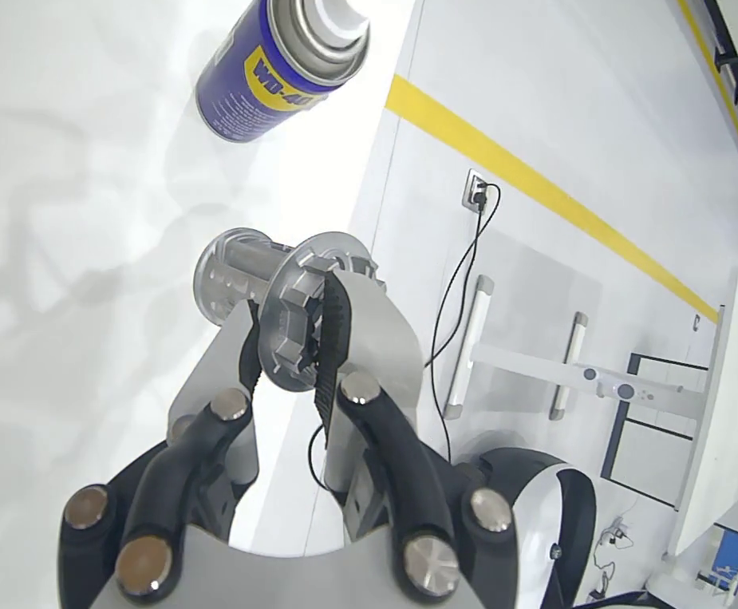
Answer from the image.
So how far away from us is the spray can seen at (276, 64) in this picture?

Maybe 13.4 centimetres.

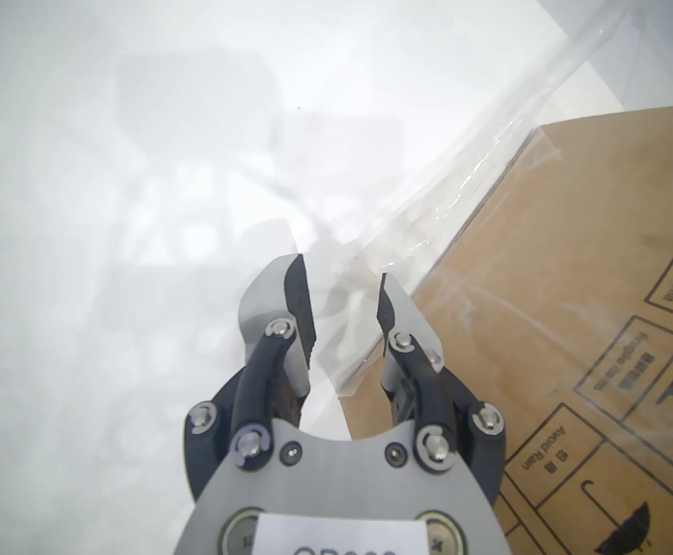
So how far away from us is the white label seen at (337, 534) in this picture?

Maybe 4.4 centimetres.

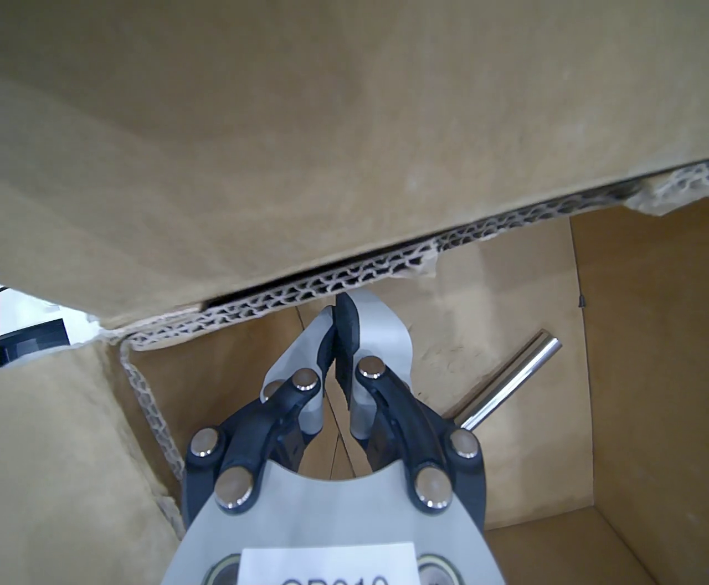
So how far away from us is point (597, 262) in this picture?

Maybe 18.2 centimetres.

